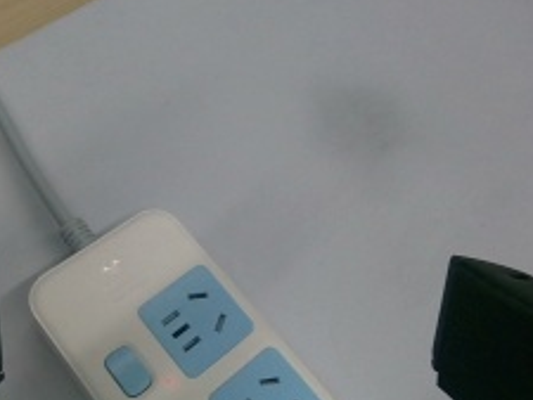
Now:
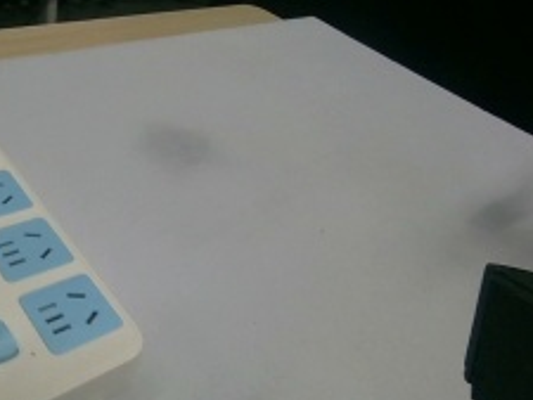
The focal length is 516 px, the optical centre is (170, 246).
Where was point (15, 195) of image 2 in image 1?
[227, 311]
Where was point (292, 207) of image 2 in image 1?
[521, 203]
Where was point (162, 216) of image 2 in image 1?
[372, 256]
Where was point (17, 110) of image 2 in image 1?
[149, 96]
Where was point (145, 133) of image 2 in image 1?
[318, 105]
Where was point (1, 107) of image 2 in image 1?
[128, 96]
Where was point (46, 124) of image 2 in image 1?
[192, 115]
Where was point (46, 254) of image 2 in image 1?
out of view
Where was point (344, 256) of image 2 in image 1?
out of view
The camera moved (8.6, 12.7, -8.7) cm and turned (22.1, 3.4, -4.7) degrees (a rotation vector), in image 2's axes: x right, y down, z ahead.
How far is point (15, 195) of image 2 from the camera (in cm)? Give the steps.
In image 1: (227, 311)
Lens distortion: small
Without the rotation = (227, 311) rotated by (-22.1, -3.4, 4.7) degrees = (186, 538)
Shift in y = 538 - 195 = 343 px
Pixels from centre = 538 - 246 = 292 px
Depth = (focal length * move down - pixels from centre * move ahead) / shift = (516 * 12.7 - 292 * (-8.7)) / 343 = (6553.2 - (-2540.4)) / 343 = 9093.6 / 343 = 26.5 cm
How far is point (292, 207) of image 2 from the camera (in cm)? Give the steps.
In image 1: (521, 203)
Lens distortion: small
Without the rotation = (521, 203) rotated by (-22.1, -3.4, 4.7) degrees = (489, 434)
Shift in y = 434 - 207 = 227 px
Pixels from centre = 434 - 246 = 188 px
Depth = (focal length * move down - pixels from centre * move ahead) / shift = (516 * 12.7 - 188 * (-8.7)) / 227 = (6553.2 - (-1635.6)) / 227 = 8188.8 / 227 = 36.1 cm
